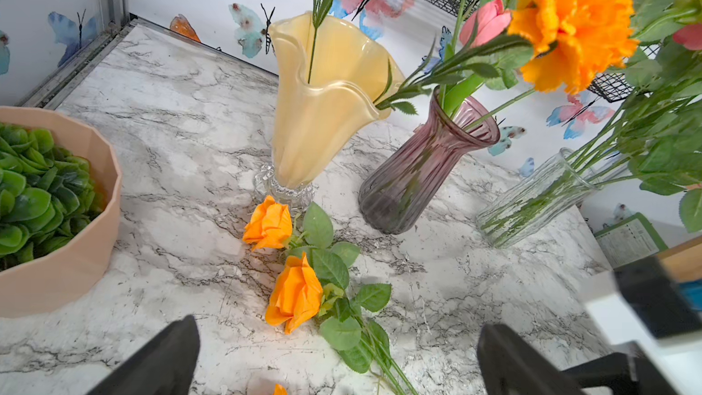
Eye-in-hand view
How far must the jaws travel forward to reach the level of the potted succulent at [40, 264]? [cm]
About 8.8 centimeters, forward only.
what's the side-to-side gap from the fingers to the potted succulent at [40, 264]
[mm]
195 millimeters left, roughly.
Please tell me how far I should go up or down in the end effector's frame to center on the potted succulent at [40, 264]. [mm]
The gripper should go 57 millimeters down.
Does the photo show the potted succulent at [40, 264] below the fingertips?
No.
